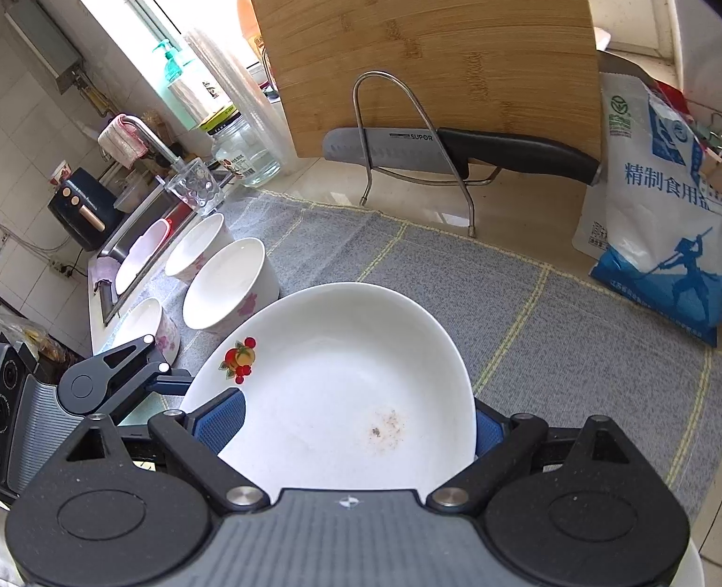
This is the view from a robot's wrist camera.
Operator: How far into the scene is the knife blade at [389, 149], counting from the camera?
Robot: Approximately 13 in.
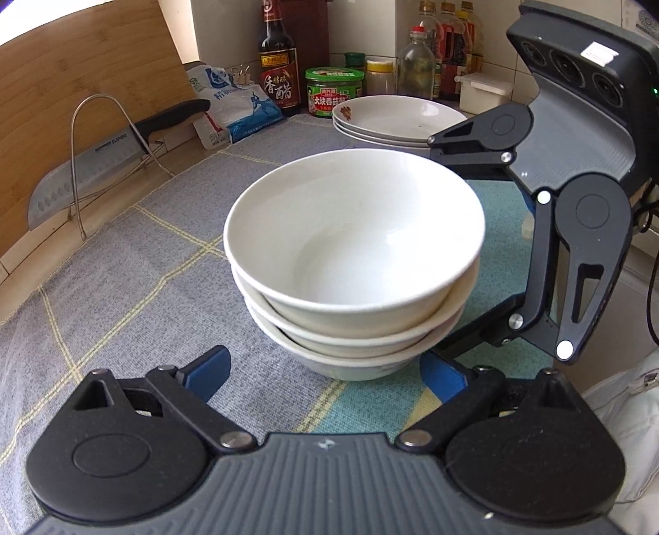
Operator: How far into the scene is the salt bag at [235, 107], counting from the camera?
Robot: Approximately 16 in.
